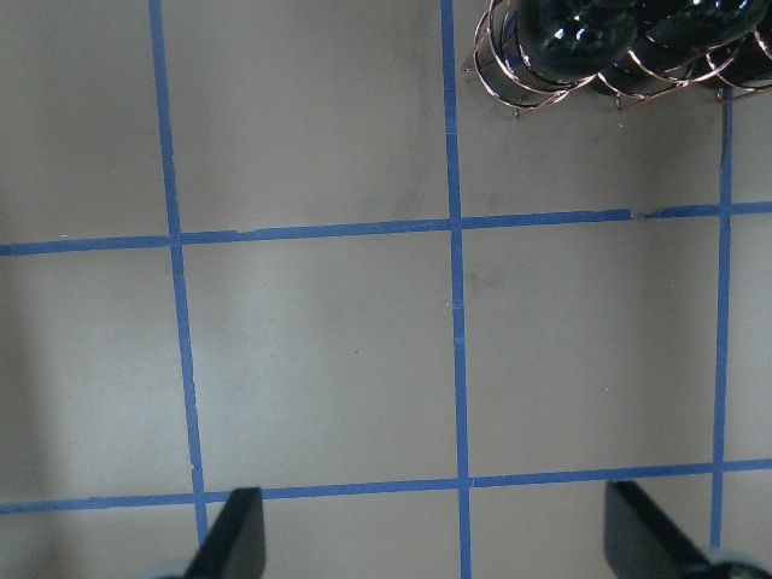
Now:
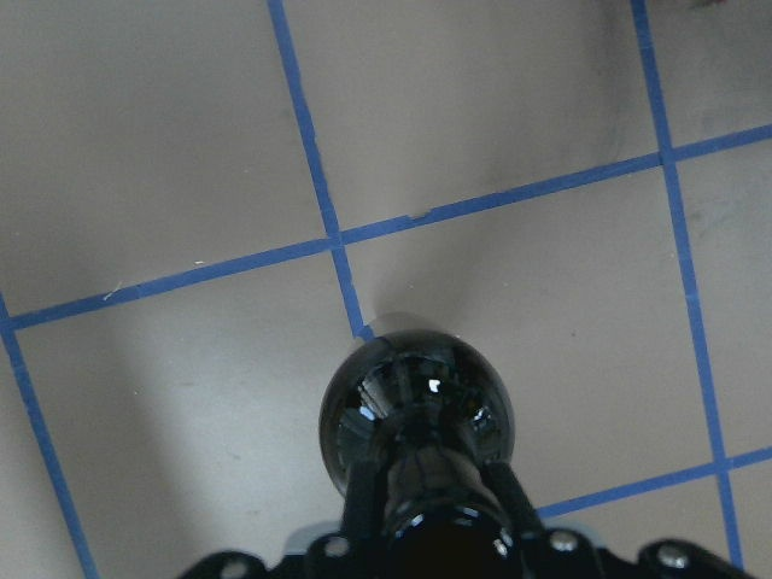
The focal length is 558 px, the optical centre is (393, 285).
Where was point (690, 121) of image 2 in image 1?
[478, 199]
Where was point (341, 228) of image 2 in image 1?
[182, 231]
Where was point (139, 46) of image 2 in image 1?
[44, 57]
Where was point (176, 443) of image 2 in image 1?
[22, 377]
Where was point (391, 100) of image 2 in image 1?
[238, 137]
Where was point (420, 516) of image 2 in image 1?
moved
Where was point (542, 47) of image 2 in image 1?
[366, 118]
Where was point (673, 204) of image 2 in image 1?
[454, 263]
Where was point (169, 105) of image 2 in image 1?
[60, 108]
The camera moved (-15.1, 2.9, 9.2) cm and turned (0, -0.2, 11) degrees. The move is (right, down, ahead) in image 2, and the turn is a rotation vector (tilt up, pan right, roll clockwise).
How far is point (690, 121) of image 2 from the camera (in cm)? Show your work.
In image 1: (478, 199)
Lens distortion: small
With the camera's turn undone = (478, 199) rotated by (0, 0.2, -11) degrees = (462, 184)
Disparity in x = 462 - 690 = -228 px
Pixels from centre = 462 - 393 = 69 px
Depth = (focal length × move right - pixels from centre × move ahead) / disparity = (558 × (-15.1) - 69 × 9.2) / (-228) = (-8425.8 - 634.8) / (-228) = -9060.6 / (-228) = 39.7 cm
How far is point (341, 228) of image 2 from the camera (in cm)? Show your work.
In image 1: (182, 231)
Lens distortion: small
With the camera's turn undone = (182, 231) rotated by (0, 0.2, -11) degrees = (178, 272)
Disparity in x = 178 - 341 = -163 px
Pixels from centre = 178 - 393 = -215 px
Depth = (focal length × move right - pixels from centre × move ahead) / disparity = (558 × (-15.1) - (-215) × 9.2) / (-163) = (-8425.8 - (-1978)) / (-163) = -6447.8 / (-163) = 39.6 cm
